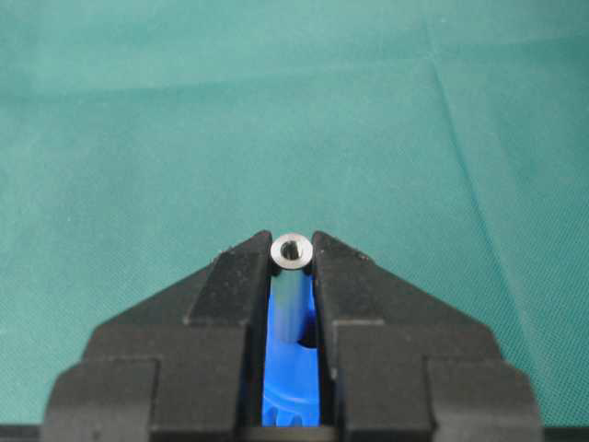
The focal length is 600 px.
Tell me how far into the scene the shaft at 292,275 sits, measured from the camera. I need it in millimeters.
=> 145 mm.
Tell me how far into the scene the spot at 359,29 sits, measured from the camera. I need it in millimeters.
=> 333 mm.
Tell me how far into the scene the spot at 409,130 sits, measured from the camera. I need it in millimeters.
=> 297 mm.
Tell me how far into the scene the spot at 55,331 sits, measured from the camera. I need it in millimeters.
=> 249 mm.
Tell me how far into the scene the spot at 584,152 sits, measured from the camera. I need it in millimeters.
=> 289 mm.
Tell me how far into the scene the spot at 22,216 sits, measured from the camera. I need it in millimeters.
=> 277 mm.
